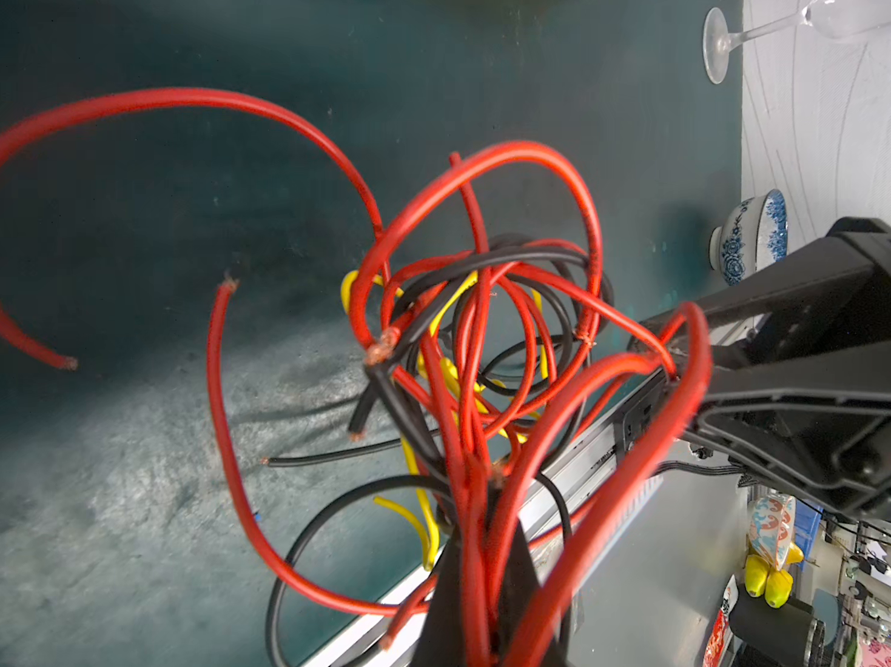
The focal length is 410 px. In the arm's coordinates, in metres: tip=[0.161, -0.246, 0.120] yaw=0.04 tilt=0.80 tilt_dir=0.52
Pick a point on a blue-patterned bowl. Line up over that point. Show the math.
Blue-patterned bowl: pixel (748, 242)
Spot straight below the gripper: (294, 415)
Error right in the picture ≈ 0.432 m
Error up in the picture ≈ 0.077 m
Picture right, in the arm's axes = (cos(yaw), sin(yaw)) = (cos(0.04), sin(0.04)) = (0.999, 0.040)
Picture up, in the arm's axes = (-sin(yaw), cos(yaw)) = (-0.040, 0.999)
Move = error right · picture right + error up · picture up = 0.432 · (0.999, 0.040) + 0.077 · (-0.040, 0.999) = (0.428, 0.094) m
Goal = tip + move = (0.161, -0.246) + (0.428, 0.094) = (0.589, -0.152) m
Length of the move = √(0.428² + 0.094²) = 0.438 m
Lined up before moving (within 0.02 m)? 0.438 ≥ 0.02, so no
